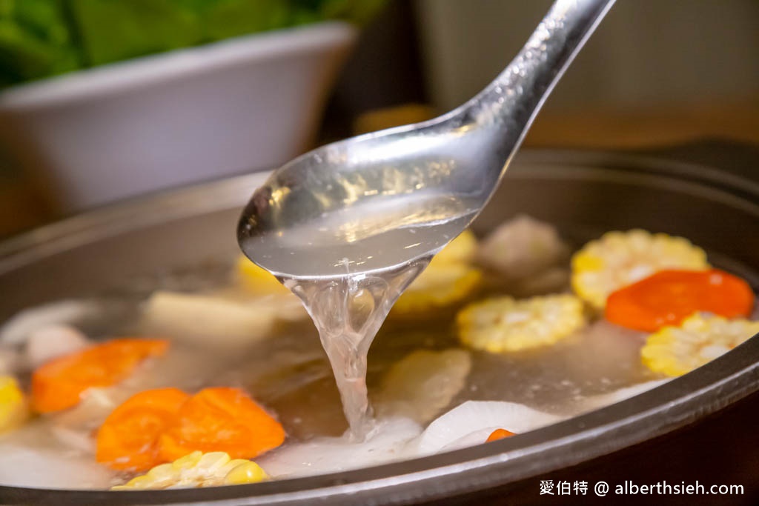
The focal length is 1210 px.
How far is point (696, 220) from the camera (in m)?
0.494
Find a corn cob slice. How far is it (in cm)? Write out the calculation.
Pixel: (197, 473)
Edge pixels: (113, 487), (259, 467)
Size in the image = sqrt((259 - 113)^2 + (487 - 467)^2) = 147 px
True size: about 4.3 cm
Depth = focal length * true size / size in the image = 1210 * 4.3 / 147 = 35.4 cm
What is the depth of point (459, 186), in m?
0.426
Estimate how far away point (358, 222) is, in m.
0.420
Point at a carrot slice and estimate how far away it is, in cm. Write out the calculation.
Pixel: (678, 298)
Edge pixels: (605, 308), (750, 290)
Size in the image = sqrt((750 - 605)^2 + (308 - 290)^2) = 146 px
True size: about 5.1 cm
Depth = focal length * true size / size in the image = 1210 * 5.1 / 146 = 42.3 cm
